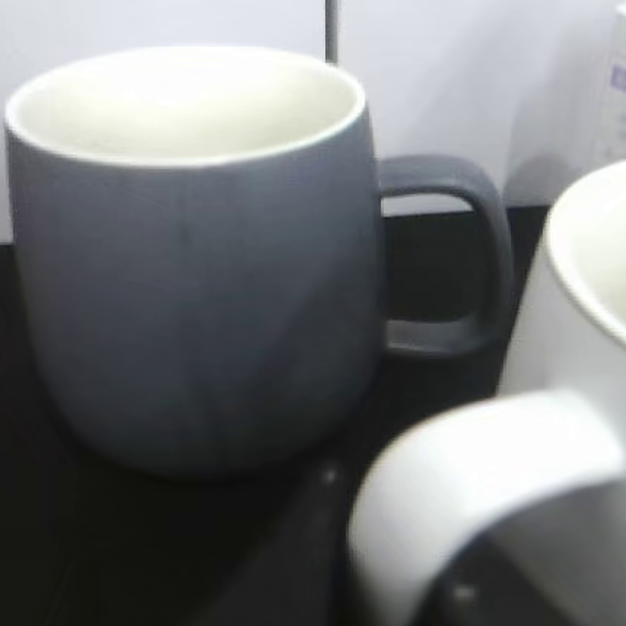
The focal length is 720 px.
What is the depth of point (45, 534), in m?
0.16
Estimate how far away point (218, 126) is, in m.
0.20
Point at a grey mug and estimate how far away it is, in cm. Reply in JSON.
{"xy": [199, 263], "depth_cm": 14.3}
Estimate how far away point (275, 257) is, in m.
0.15
